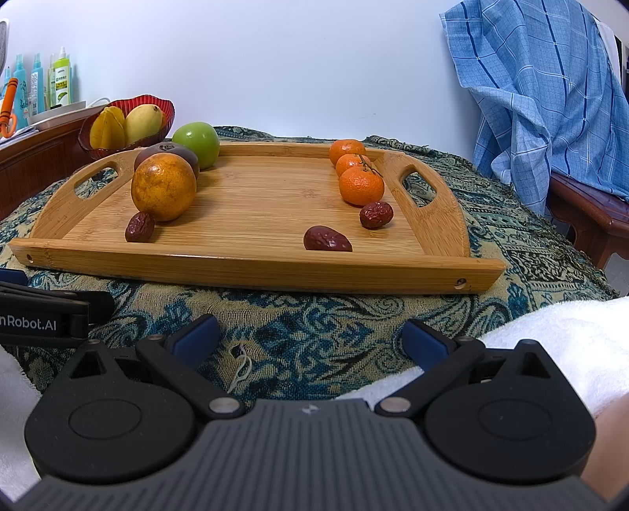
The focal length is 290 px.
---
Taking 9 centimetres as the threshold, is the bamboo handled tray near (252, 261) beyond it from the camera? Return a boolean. True
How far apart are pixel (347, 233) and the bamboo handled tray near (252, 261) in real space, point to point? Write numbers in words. Nine centimetres.
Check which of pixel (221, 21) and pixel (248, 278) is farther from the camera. Pixel (221, 21).
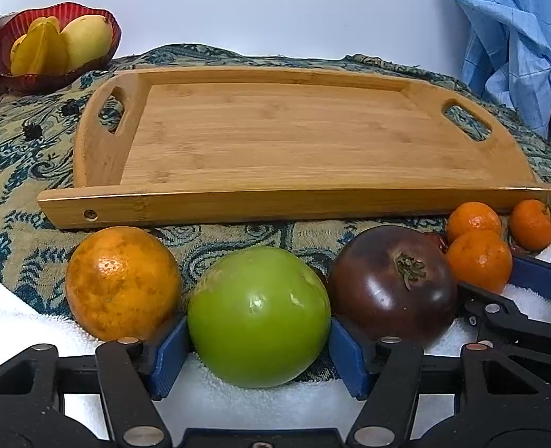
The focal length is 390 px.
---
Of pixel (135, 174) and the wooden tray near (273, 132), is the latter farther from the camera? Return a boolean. True
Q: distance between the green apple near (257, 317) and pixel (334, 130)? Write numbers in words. Twenty-five centimetres.
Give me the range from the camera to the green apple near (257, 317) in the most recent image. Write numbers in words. Thirteen centimetres.
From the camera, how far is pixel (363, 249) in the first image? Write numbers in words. Twenty centimetres.
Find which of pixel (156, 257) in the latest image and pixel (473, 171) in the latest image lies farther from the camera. Pixel (473, 171) in the latest image.
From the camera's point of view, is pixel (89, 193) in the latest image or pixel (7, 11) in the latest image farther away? Pixel (7, 11) in the latest image.
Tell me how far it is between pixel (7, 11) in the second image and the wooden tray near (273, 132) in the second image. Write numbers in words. Seventy-one centimetres.
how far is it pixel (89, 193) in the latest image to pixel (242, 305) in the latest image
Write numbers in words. Thirteen centimetres.
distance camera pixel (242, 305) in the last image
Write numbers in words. Thirteen centimetres.
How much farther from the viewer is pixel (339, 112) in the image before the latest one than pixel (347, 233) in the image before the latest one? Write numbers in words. Forty-six centimetres.
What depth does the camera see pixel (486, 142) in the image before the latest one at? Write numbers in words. Sixty-three centimetres.
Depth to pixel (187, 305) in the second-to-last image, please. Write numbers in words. Sixteen centimetres.
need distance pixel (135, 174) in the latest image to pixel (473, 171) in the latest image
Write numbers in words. Twenty-seven centimetres.
